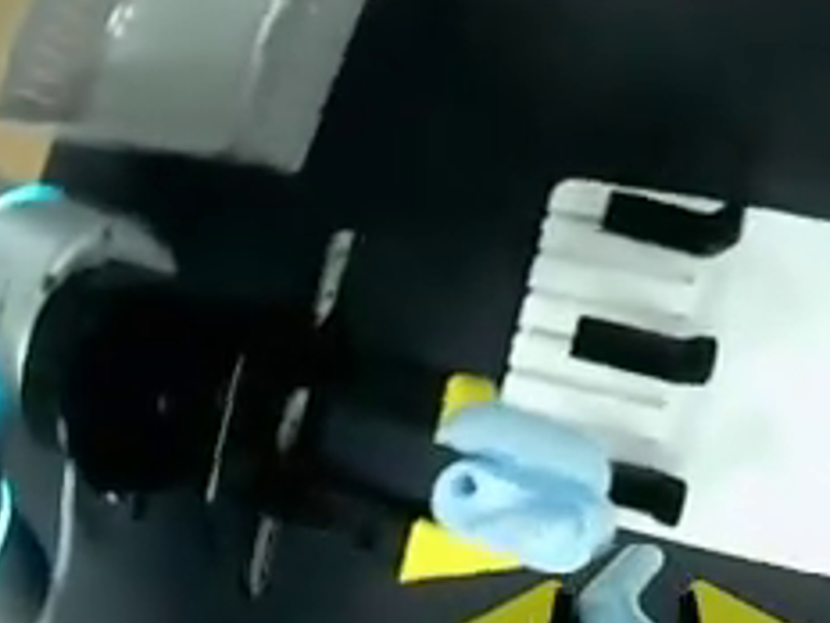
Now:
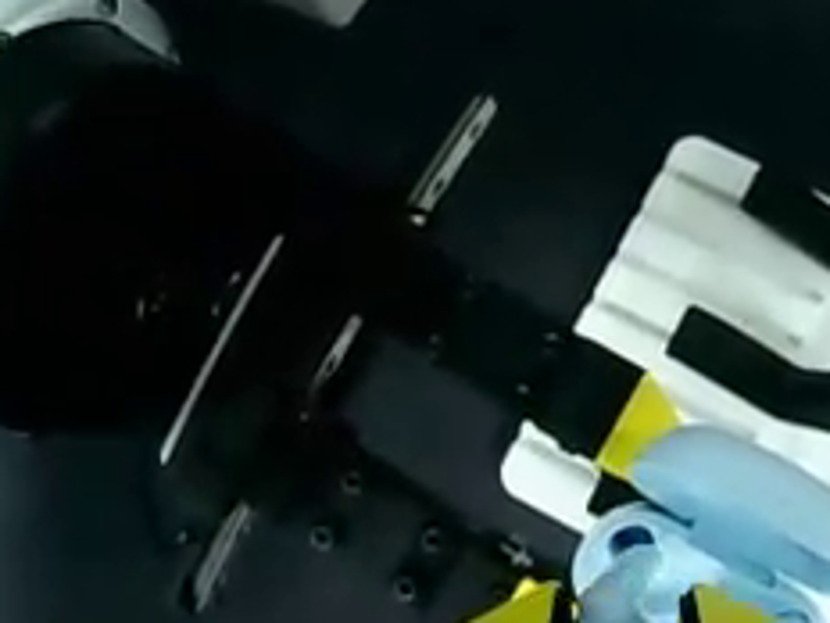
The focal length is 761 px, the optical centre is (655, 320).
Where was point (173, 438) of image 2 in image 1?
[213, 485]
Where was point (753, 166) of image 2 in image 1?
[608, 189]
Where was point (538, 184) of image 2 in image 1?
[462, 253]
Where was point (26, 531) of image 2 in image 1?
[162, 620]
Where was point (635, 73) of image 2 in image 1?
[514, 143]
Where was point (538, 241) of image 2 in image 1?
[472, 296]
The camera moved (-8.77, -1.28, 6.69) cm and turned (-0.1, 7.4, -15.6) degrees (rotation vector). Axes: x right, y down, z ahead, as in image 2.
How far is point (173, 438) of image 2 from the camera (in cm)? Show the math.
Match in image 1: (213, 485)
Lens distortion: too large to triangulate
Depth by eye ≈ 13.2 cm
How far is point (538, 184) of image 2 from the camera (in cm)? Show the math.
Match in image 1: (462, 253)
Lens distortion: small
With the camera's turn undone = (462, 253) rotated by (0.1, -7.4, 15.6) degrees = (381, 184)
Parallax in x = 381 - 538 = -157 px
Pixels from centre = 381 - 655 = -274 px
Depth = (focal length * move right - pixels from centre * move ahead) / parallax = (761 * (-8.77) - (-274) * 6.69) / (-157) = (-6673.97 - (-1833.06)) / (-157) = -4840.91 / (-157) = 30.8 cm
